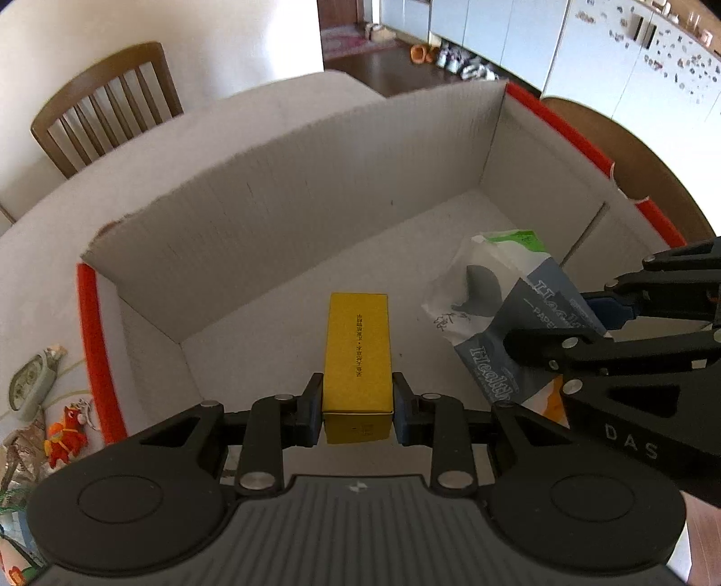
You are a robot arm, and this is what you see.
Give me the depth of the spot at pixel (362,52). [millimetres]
1910
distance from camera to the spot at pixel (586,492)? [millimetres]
47
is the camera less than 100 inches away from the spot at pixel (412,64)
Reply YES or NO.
YES
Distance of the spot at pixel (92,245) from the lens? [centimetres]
12.0
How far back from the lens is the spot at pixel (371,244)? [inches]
9.5
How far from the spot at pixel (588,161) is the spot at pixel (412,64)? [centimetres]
224.8
